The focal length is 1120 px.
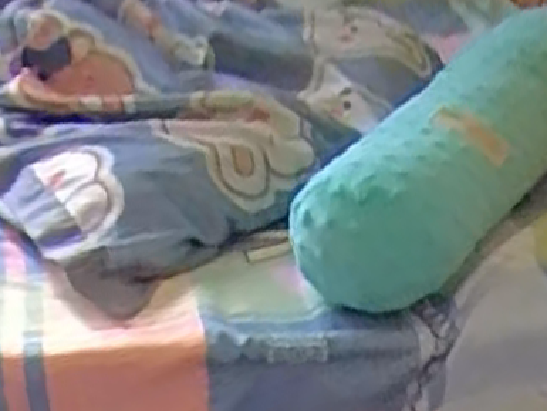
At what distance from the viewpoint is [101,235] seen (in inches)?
28.73

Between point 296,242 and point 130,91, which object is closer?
point 296,242

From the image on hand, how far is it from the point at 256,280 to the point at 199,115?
15.7 centimetres

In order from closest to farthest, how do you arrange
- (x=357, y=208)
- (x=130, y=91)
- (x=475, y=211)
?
(x=357, y=208)
(x=475, y=211)
(x=130, y=91)

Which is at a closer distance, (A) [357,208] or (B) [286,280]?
(A) [357,208]

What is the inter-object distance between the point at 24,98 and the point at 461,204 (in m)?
0.376

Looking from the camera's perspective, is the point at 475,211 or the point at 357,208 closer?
the point at 357,208

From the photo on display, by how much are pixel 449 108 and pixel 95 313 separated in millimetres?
273

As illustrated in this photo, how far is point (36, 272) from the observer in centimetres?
73.2

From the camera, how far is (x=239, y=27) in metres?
0.949

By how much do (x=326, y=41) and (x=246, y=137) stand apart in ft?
0.634

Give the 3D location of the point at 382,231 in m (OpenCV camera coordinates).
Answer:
(0.063, 0.015, 0.645)

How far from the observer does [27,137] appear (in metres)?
0.850

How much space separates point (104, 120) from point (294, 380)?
0.868 ft

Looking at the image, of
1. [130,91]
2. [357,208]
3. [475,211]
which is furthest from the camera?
[130,91]

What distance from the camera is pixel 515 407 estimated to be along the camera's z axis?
70.4 cm

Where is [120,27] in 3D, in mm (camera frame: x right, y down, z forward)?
(-139, -161, 1005)

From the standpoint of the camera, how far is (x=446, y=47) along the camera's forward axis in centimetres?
106.0

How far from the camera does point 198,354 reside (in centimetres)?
66.5

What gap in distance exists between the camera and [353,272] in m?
0.669

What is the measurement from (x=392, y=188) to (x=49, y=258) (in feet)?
0.786

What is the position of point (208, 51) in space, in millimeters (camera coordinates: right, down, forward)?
(-56, -133, 964)

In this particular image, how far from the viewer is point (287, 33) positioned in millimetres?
946
